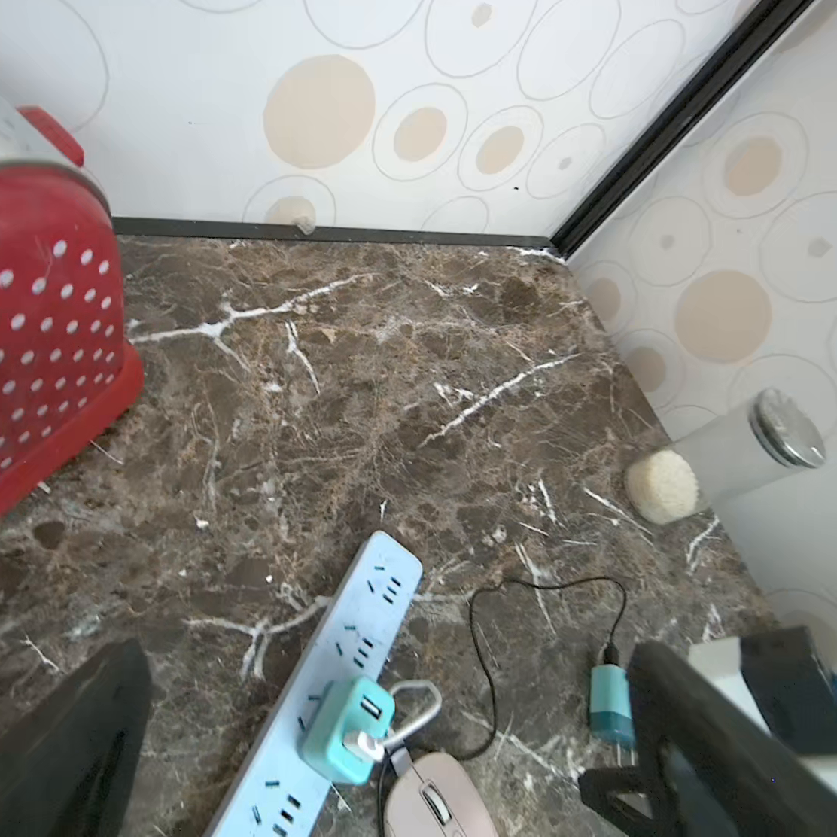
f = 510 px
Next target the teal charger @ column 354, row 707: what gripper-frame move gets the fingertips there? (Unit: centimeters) left 1.3 cm, down 16.3 cm and forward 9.7 cm
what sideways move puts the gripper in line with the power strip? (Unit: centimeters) left 5.5 cm
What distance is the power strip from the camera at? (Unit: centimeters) roughly 26.2 cm
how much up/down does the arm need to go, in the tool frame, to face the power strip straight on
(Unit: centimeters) down 21.0 cm
